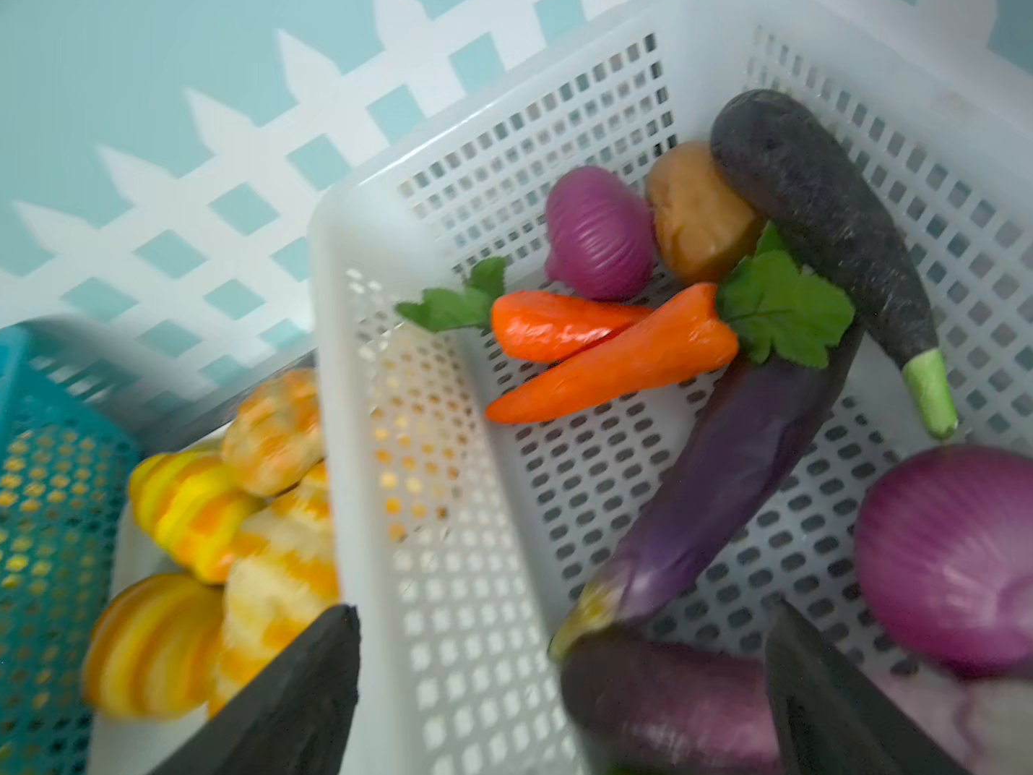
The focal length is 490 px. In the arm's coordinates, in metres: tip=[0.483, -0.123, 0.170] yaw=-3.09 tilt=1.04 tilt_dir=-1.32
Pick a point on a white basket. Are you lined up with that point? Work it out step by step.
White basket: pixel (324, 285)
Going straight down, the gripper lands at: (644, 654)
Error right in the picture ~ -0.132 m
Error up in the picture ~ 0.148 m
Picture right, in the arm's axes = (cos(yaw), sin(yaw)) = (cos(-3.09), sin(-3.09)) = (-0.999, -0.052)
Picture up, in the arm's axes = (-sin(yaw), cos(yaw)) = (0.052, -0.999)
Move = error right * picture right + error up * picture up = -0.132 * (-0.999, -0.052) + 0.148 * (0.052, -0.999) = (0.140, -0.141) m
Goal = tip + move = (0.483, -0.123) + (0.140, -0.141) = (0.623, -0.264) m
Length of the move = sqrt(0.140**2 + (-0.141)**2) = 0.199 m
Lined up (within 0.02 m)? 0.199 >= 0.02, so no
